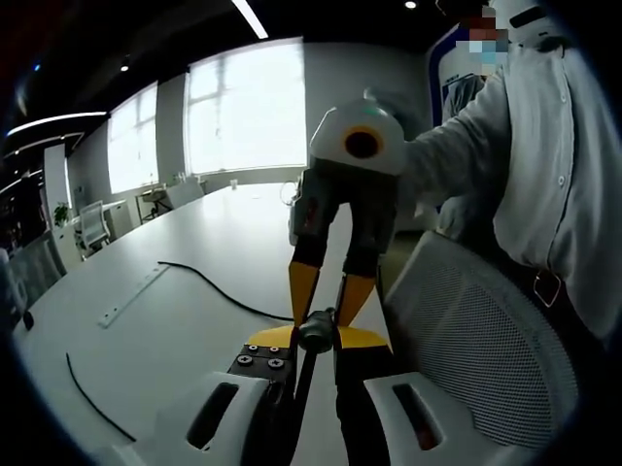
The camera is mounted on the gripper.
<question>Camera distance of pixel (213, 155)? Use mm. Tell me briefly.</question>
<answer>Measured from the camera, pixel (213, 155) is 2364 millimetres away.</answer>
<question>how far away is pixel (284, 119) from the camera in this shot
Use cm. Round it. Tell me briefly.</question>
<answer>In camera coordinates, pixel (284, 119) has a depth of 215 centimetres.</answer>
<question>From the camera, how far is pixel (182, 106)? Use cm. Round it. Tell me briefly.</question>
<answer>Seen from the camera, pixel (182, 106) lies at a depth of 208 centimetres.</answer>
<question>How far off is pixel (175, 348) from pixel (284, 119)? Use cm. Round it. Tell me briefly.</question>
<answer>distance from pixel (284, 119) to pixel (175, 348) is roughly 246 centimetres</answer>
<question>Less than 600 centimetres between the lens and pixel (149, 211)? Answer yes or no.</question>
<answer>yes</answer>
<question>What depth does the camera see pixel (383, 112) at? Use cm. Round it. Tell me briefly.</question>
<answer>Measured from the camera, pixel (383, 112) is 12 centimetres away.</answer>
